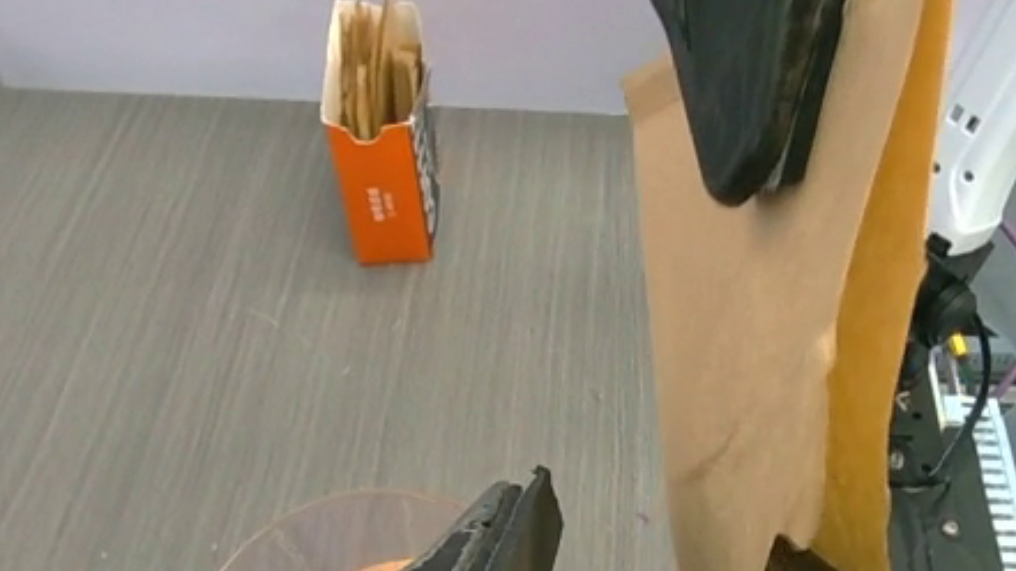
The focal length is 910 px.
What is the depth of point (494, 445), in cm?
58.9
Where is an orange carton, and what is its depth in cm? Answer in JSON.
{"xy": [374, 97], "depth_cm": 59.8}
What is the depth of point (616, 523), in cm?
56.1
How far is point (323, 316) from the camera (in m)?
0.643
